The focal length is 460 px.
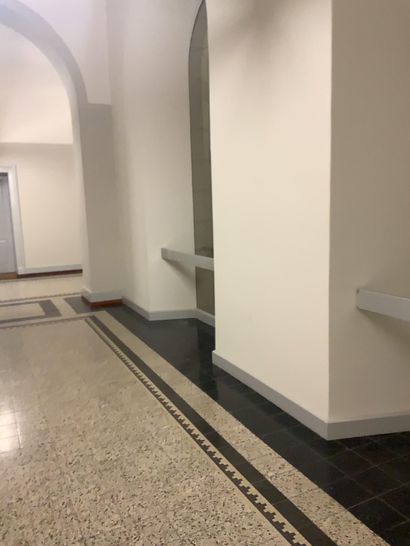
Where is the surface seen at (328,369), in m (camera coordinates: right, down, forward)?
(0.78, 0.64, 2.87)

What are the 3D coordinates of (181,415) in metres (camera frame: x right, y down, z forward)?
(-0.16, 1.07, 3.27)

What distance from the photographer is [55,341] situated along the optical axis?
500 centimetres

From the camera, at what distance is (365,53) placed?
2.65m

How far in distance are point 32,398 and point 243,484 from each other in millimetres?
1969

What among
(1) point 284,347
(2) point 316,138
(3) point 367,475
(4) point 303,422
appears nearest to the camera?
(3) point 367,475

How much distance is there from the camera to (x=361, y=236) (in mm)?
2795

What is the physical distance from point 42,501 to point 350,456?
67.9 inches

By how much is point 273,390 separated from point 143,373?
4.11 ft

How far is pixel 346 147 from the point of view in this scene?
272 cm

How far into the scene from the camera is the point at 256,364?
3.64 metres

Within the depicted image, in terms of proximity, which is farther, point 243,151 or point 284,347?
point 243,151

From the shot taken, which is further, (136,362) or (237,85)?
(136,362)

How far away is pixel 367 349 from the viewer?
291 cm

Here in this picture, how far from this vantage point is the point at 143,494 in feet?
7.86

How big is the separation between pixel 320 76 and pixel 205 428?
234 cm

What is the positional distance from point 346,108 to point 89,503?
8.54ft

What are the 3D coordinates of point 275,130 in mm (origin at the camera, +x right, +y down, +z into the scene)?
(489, -939, 3129)

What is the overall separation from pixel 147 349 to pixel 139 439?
175 centimetres

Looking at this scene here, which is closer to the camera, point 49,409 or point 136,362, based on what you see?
point 49,409

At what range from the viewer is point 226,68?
146 inches

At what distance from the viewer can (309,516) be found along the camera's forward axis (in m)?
2.20

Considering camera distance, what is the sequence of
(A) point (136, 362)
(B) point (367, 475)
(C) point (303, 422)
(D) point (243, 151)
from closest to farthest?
(B) point (367, 475) → (C) point (303, 422) → (D) point (243, 151) → (A) point (136, 362)
